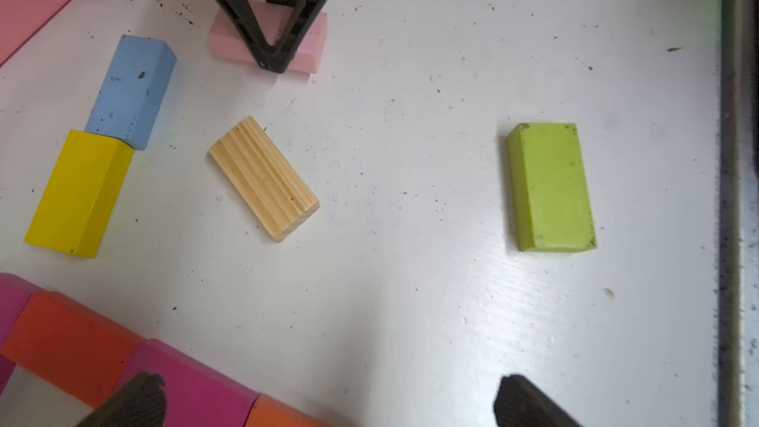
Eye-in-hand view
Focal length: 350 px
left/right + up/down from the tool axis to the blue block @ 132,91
Left 0.111 metres / up 0.049 metres.

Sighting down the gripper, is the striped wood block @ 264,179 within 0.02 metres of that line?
Nope.

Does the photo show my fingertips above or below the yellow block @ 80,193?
Below.

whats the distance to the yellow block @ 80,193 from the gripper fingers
0.163 metres.

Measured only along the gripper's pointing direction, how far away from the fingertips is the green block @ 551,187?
0.088 metres.

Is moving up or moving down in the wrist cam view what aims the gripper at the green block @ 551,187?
Up.

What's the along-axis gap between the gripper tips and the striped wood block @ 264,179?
0.097 metres.

